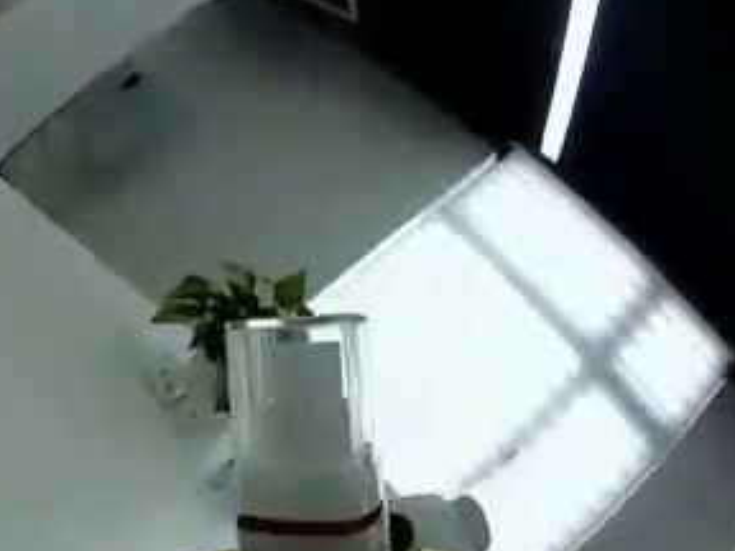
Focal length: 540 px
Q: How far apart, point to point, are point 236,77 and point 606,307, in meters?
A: Taking depth into account, point 236,77 and point 606,307 are 2.55 m apart.
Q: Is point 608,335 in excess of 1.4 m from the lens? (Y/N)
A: Y
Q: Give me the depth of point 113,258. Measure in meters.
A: The range from the camera to point 113,258 is 2.75 m.
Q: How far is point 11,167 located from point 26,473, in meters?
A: The Euclidean distance from point 11,167 to point 26,473 measures 3.44 m.
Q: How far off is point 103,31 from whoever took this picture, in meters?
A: In this image, the depth of point 103,31 is roughly 2.29 m.
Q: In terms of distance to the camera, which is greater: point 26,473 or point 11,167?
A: In this photo, of point 26,473 and point 11,167, the more distant one is point 11,167.
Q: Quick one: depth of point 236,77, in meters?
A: From where the picture was taken, point 236,77 is about 3.19 m away.
